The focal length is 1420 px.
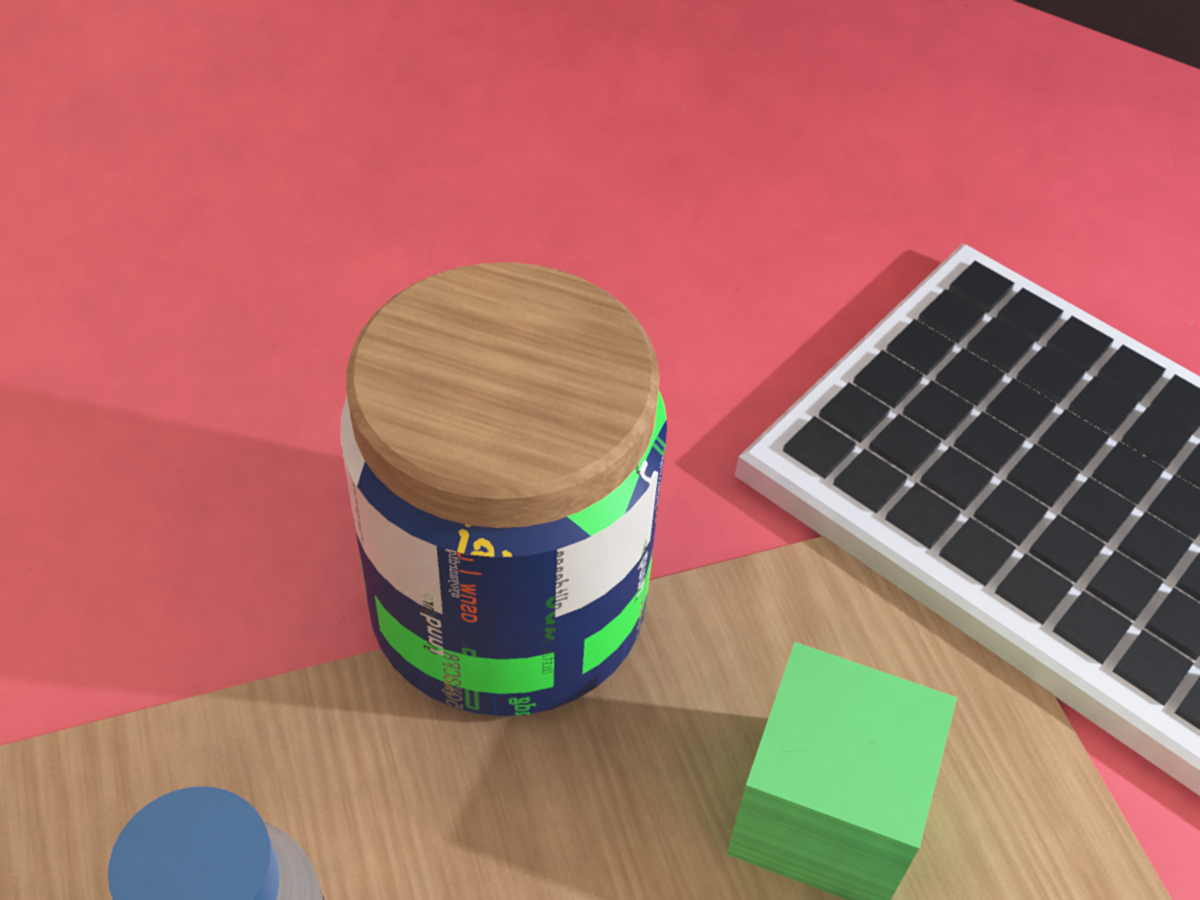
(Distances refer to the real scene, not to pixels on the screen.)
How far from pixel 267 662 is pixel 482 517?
0.117 m

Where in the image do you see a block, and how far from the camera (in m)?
[842,777], 0.337 m

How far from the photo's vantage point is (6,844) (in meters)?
0.362

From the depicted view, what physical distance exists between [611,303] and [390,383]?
5.8 centimetres

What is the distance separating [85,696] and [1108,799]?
28.1 centimetres

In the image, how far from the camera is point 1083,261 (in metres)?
0.514

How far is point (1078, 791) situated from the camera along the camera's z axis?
383 mm

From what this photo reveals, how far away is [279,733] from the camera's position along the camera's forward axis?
38.4cm

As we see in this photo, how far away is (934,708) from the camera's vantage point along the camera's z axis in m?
0.349

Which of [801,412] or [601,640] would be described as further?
[801,412]

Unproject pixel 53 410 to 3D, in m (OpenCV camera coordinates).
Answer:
(-0.175, -0.013, 0.453)

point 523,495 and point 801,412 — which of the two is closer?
point 523,495

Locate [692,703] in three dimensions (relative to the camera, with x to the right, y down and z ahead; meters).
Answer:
(0.026, 0.071, 0.395)

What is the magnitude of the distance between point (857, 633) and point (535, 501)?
139 mm

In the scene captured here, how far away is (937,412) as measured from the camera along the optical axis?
1.459 feet

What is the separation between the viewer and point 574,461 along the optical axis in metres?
0.315

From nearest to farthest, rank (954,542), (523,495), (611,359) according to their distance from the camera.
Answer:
(523,495)
(611,359)
(954,542)

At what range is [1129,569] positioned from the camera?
411 mm
